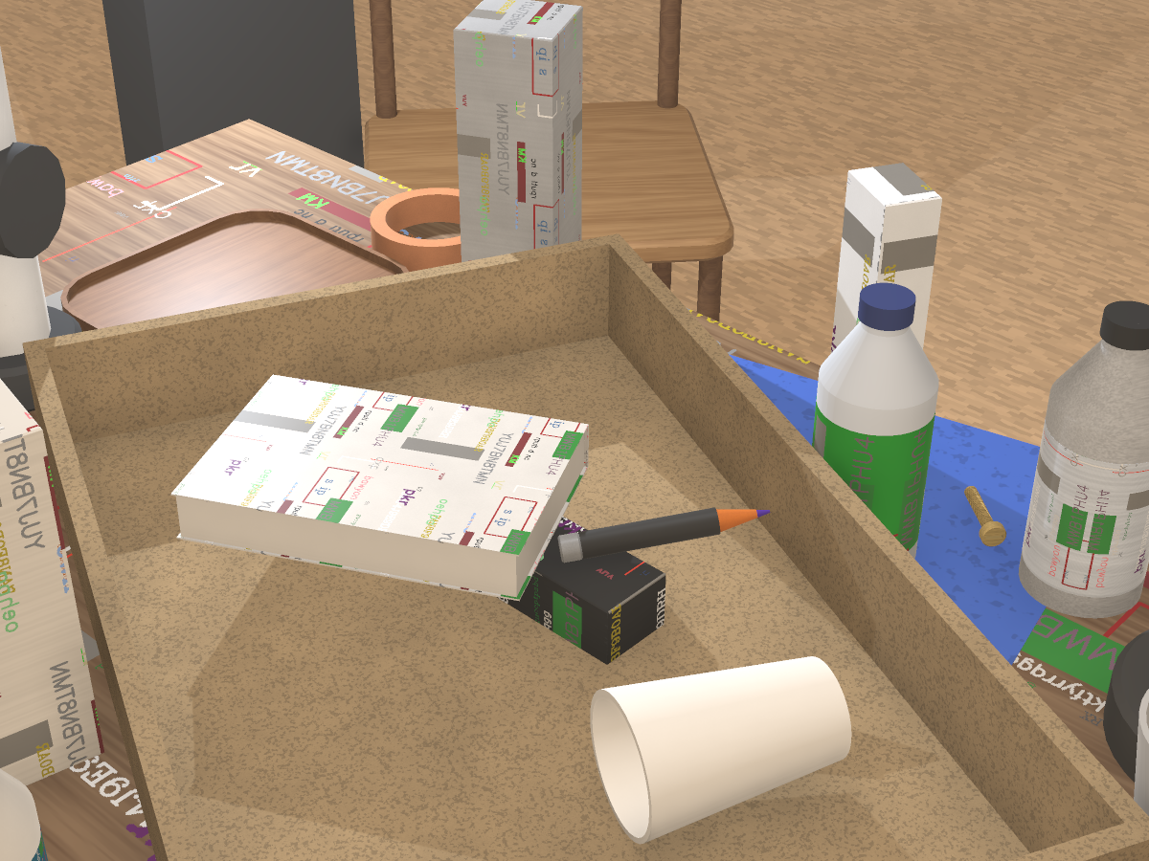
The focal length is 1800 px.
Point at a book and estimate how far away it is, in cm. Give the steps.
Location: (387, 485)
Opposite edges: (208, 449), (563, 514)
Size in pixels = √((563 − 208)² + (514 − 449)²) = 361 px
Real size ≈ 20.5 cm
Distance from the camera = focal length × real size ÷ size in pixels = 1800 × 20.5 ÷ 361 = 102.2 cm
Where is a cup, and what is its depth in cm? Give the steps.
Location: (713, 739)
Opposite edges: (599, 775), (834, 676)
Size in pixels = √((834 − 599)² + (775 − 676)²) = 255 px
Real size ≈ 12.5 cm
Distance from the camera = focal length × real size ÷ size in pixels = 1800 × 12.5 ÷ 255 = 88.2 cm
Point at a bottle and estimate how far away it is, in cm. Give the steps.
Location: (1094, 477)
Opposite edges: (1075, 615), (1128, 301)
Size in pixels = √((1128 − 1075)² + (615 − 301)²) = 318 px
Real size ≈ 18.3 cm
Distance from the camera = focal length × real size ÷ size in pixels = 1800 × 18.3 ÷ 318 = 103.6 cm
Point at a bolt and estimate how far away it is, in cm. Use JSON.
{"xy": [989, 527], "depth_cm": 105.7}
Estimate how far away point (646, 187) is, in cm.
223.4
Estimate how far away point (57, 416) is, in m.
1.042
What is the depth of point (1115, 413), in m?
0.943
